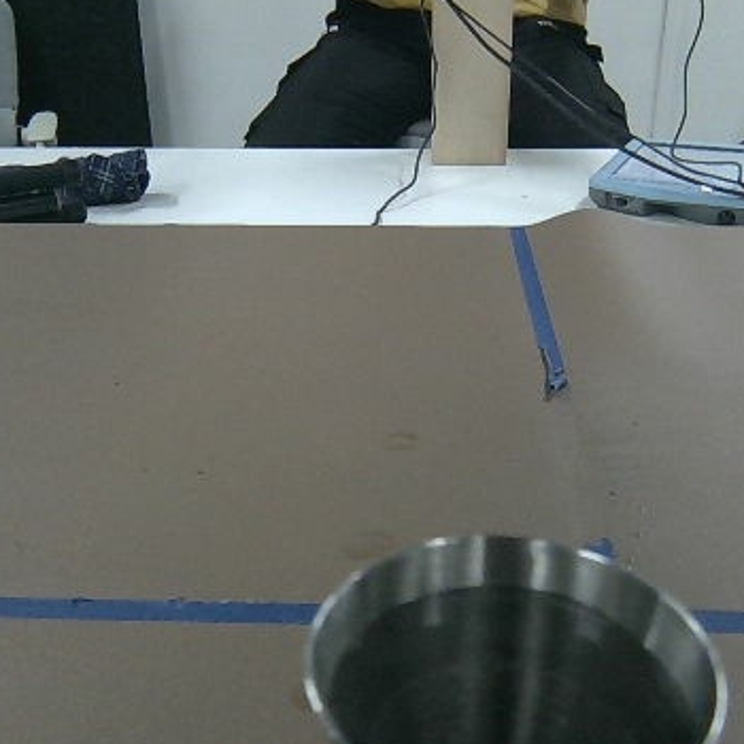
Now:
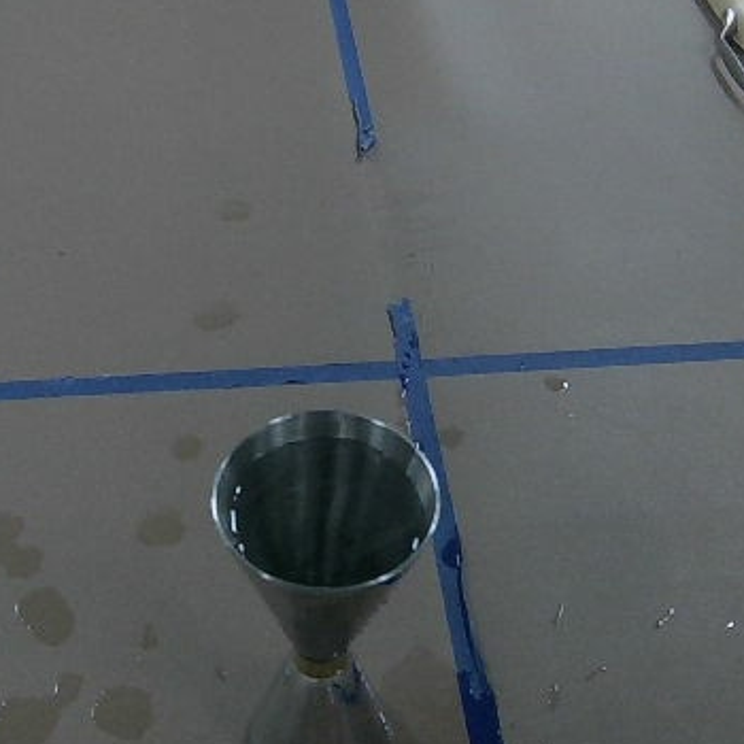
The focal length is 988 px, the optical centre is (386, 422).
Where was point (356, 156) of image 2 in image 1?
[544, 396]
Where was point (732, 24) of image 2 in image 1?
out of view
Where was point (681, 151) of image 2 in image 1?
out of view
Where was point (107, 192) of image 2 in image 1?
[263, 418]
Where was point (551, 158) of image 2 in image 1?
out of view
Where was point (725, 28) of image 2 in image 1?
out of view
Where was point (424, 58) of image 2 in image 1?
[621, 314]
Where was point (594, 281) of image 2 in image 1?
out of view
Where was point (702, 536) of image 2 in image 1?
out of view
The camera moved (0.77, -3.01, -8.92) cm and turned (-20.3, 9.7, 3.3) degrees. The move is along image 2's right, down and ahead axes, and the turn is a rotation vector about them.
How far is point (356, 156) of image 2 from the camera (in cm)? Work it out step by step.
Match in image 1: (544, 396)
Lens distortion: small
With the camera's turn undone = (544, 396) rotated by (20.3, -9.7, -3.3) degrees = (367, 24)
Disparity in y = 24 - 156 = -132 px
Pixels from centre = 24 - 422 = -398 px
Depth = (focal length × move down - pixels from centre × move ahead) / disparity = (988 × (-3.01) - (-398) × (-8.92)) / (-132) = (-2973.88 - 3550.16) / (-132) = -6524.04 / (-132) = 49.4 cm
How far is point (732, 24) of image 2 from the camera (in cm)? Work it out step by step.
Match in image 1: out of view, so can't triangulate
Depth by eye ≈ 58.2 cm
